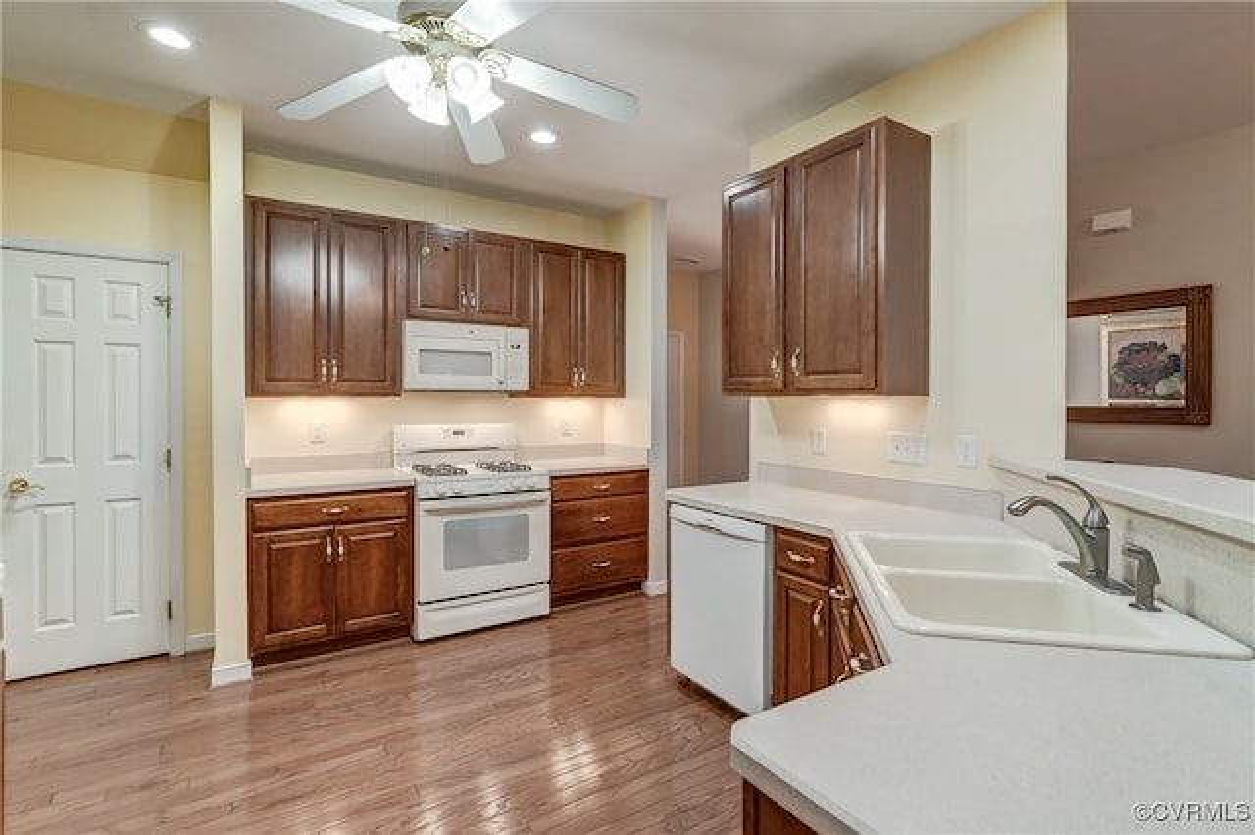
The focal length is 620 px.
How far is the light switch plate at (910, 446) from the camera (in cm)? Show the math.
Endpoints: (889, 447), (926, 447)
Actual size ≈ 15.4 cm
Size in the image = 926 - 889 = 37 px
Distance from the camera = focal length × actual size / size in the image = 620 × 15.4 / 37 = 258.1 cm
